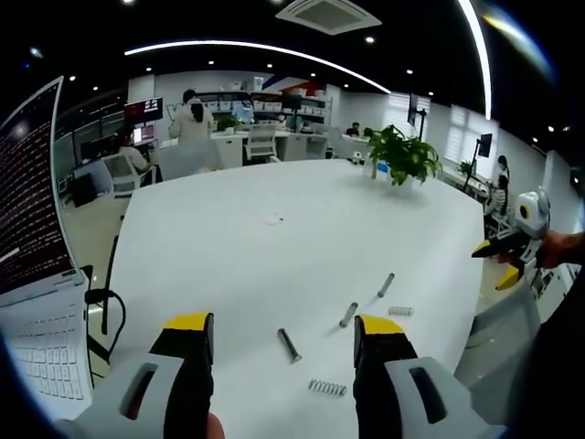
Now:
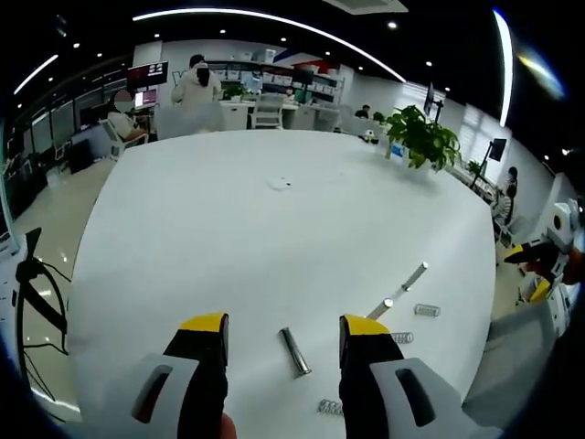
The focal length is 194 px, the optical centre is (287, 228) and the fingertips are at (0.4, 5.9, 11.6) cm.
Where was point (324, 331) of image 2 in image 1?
[314, 328]
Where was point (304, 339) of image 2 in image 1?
[299, 334]
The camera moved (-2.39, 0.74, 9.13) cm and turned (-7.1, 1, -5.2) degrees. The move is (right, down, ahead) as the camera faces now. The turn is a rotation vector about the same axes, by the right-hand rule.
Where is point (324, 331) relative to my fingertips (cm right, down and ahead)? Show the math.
In image 1: (314, 328)
Lens distortion: too large to triangulate
Depth ≈ 20.5 cm
Right of the camera ≈ 4.3 cm
Down from the camera ≈ 12.2 cm
Offset = (right, down, depth) − fingertips = (4.3, 12.2, 20.5) − (0.4, 5.9, 11.6) = (3.9, 6.3, 8.9) cm
Would closing now pinch that exact spot? no
